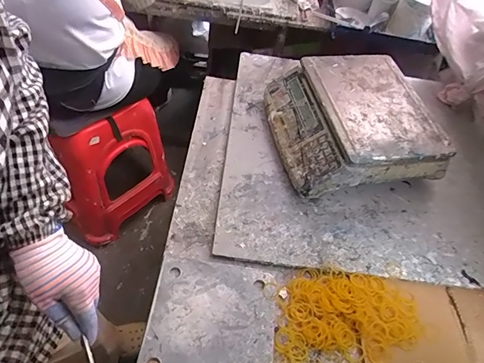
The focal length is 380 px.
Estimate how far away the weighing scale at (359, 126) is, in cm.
78.8
